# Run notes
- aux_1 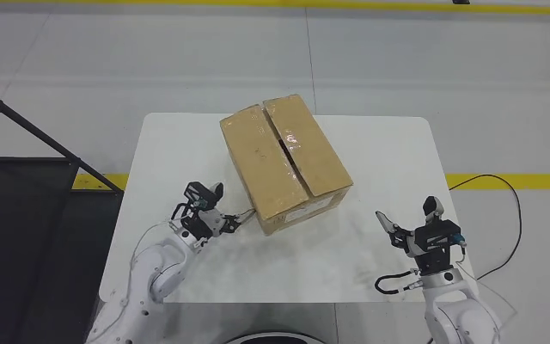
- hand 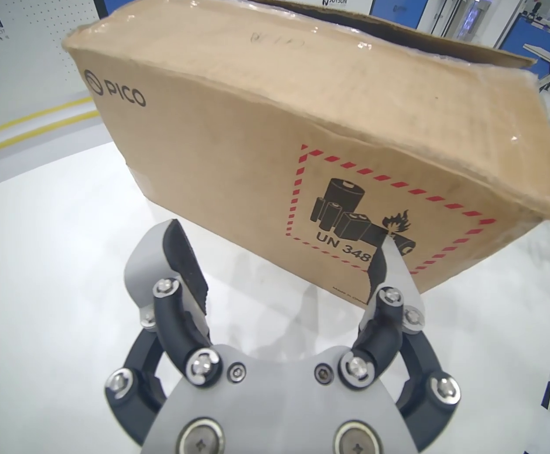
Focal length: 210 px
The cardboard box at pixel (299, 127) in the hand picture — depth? 10cm
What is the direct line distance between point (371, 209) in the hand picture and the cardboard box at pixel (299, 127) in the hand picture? 6cm
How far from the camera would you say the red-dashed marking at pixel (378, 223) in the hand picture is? 11cm
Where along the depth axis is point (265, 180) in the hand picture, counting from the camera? 13cm
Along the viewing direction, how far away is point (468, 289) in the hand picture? 22cm
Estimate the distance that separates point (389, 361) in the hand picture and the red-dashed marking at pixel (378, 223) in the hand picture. 7cm
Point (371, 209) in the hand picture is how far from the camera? 11cm
